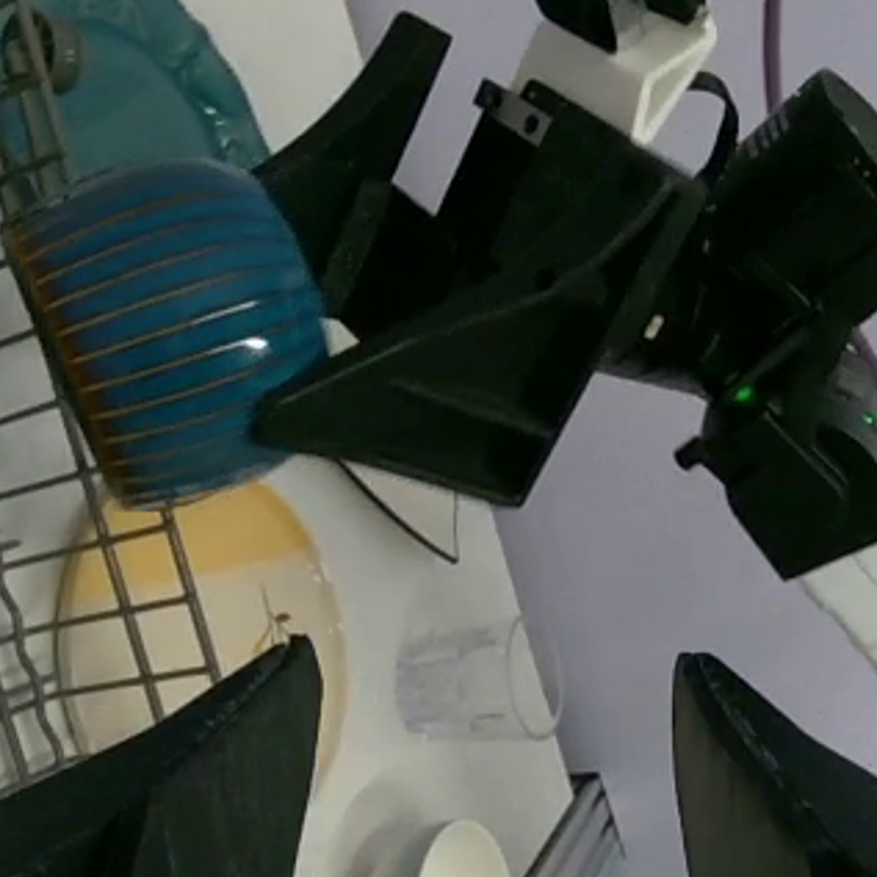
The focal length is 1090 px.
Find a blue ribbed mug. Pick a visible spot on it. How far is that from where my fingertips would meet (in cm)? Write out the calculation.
Where the fingertips would meet: at (492, 670), depth ≈ 14.9 cm
Blue ribbed mug: at (167, 286), depth ≈ 24.9 cm
Forward = object depth − fingertip depth = 24.9 − 14.9 = 10.0 cm
Right of the fingertips ≈ -7.9 cm
Down from the fingertips ≈ -7.6 cm
Total distance = √(forward² + right² + down²) = √(10.0² + (-7.9)² + (-7.6)²) = 14.8 cm
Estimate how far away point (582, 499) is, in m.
0.921
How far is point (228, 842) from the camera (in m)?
0.109
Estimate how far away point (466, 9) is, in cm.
83.8
